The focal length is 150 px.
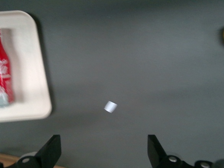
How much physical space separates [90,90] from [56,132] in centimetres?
15.5

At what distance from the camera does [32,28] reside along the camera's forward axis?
35.4 centimetres

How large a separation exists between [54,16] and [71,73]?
0.141m

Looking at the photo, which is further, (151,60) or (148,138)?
(151,60)

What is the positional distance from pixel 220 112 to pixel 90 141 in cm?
37.9

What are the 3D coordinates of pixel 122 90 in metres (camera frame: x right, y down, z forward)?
(0.029, 0.017, 0.395)

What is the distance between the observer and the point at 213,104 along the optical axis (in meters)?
0.410

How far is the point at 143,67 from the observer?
1.271 ft

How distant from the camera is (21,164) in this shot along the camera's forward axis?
0.295ft

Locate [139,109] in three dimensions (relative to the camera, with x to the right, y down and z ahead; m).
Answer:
(0.076, 0.071, 0.410)

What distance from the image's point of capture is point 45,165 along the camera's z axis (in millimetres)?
107

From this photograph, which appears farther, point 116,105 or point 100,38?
point 116,105

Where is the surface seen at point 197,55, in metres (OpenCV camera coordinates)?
(0.221, -0.073, 0.381)

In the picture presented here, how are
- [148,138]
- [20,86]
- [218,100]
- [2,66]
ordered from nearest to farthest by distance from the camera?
1. [148,138]
2. [2,66]
3. [20,86]
4. [218,100]

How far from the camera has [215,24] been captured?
1.200ft

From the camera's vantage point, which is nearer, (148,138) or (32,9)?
(148,138)

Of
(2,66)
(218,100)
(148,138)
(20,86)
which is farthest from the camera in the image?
(218,100)

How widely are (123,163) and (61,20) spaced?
1.418 ft

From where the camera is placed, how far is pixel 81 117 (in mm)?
403

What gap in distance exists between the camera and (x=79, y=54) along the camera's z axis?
1.226 ft

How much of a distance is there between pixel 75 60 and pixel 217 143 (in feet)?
1.567

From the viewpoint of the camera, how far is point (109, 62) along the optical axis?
380 mm

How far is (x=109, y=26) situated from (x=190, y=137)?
0.388 metres
